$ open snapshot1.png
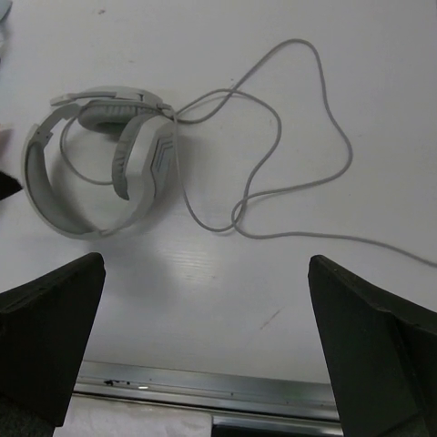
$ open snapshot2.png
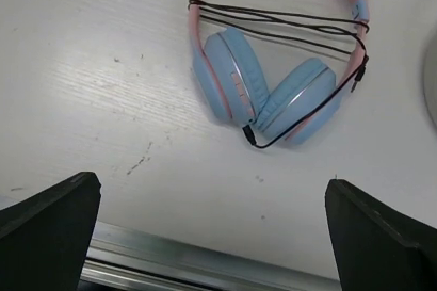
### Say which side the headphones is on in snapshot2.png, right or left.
Right.

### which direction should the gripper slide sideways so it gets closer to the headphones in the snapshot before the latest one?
Left.

